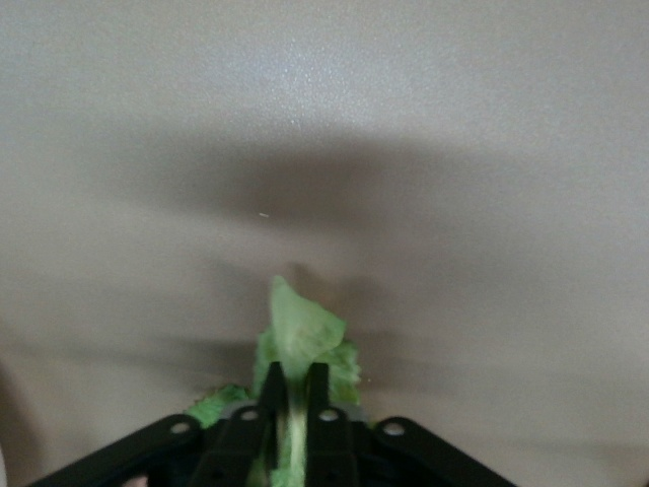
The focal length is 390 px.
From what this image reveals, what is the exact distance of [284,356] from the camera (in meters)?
0.15

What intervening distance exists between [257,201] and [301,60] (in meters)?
0.06

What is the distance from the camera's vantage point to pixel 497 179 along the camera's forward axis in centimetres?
15.1

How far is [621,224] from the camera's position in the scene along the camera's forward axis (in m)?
0.15

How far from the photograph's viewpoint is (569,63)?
14.0 centimetres

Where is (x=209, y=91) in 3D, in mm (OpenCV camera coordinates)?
(-44, -58, 147)

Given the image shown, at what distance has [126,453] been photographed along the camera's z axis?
3.94 inches

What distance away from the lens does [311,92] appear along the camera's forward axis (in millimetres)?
146

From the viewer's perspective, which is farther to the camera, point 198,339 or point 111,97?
point 198,339

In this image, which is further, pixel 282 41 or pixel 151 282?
pixel 151 282

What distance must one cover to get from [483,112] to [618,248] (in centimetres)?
7.9

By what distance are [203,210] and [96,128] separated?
0.168 feet

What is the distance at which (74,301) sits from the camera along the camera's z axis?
0.17m

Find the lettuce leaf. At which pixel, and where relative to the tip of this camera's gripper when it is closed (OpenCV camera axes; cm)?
(300, 330), offset (0.1, -2.7, -1.4)

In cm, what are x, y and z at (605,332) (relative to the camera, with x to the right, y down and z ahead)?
(11.9, 3.7, 16.6)

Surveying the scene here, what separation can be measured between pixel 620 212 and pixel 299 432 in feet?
0.49

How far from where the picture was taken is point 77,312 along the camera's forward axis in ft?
0.57

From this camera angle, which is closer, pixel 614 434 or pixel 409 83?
pixel 409 83
